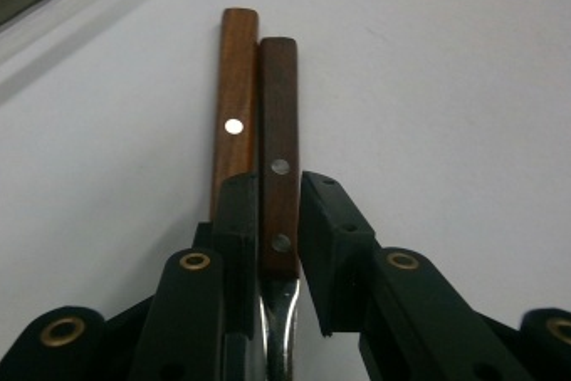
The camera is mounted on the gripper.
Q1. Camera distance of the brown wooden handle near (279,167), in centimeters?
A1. 9.6

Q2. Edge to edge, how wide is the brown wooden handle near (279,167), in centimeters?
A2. 1.0

